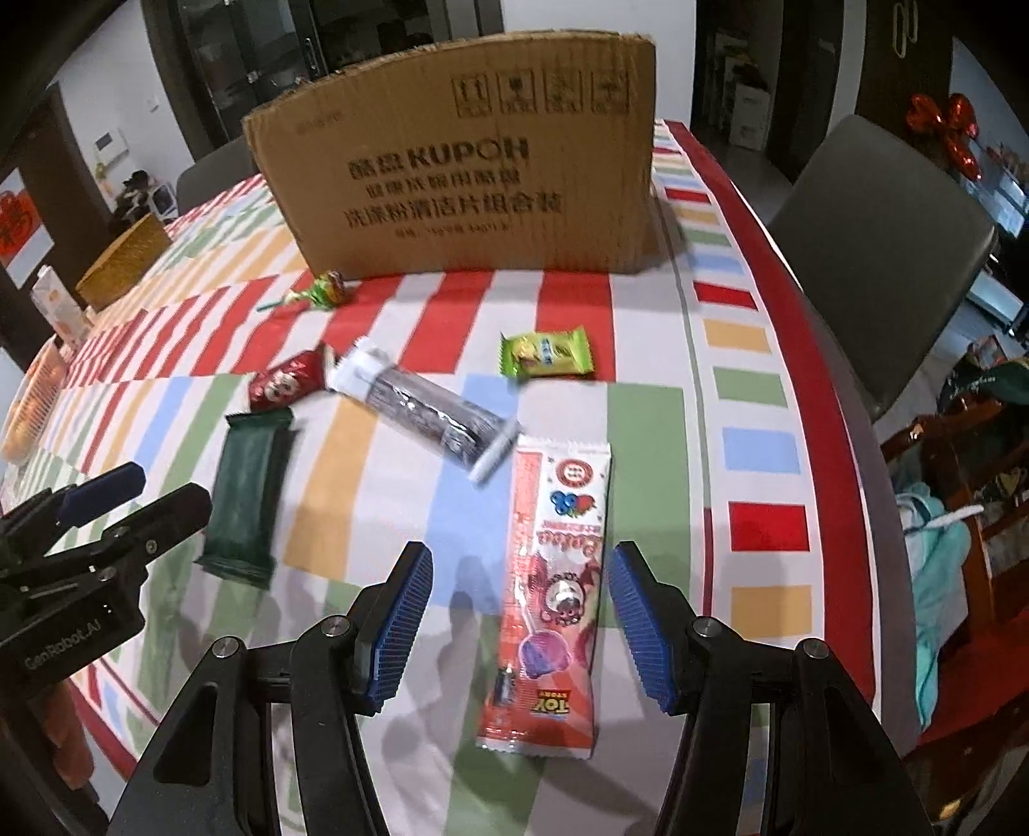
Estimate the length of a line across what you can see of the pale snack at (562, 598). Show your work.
Real span: about 3.3 cm
Opposite edges: (504, 594), (599, 602)
Span in pixels = sqrt((599 - 504)^2 + (602 - 594)^2) = 95 px
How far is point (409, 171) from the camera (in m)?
0.17
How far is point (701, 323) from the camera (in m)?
0.20
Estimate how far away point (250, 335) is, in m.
0.24
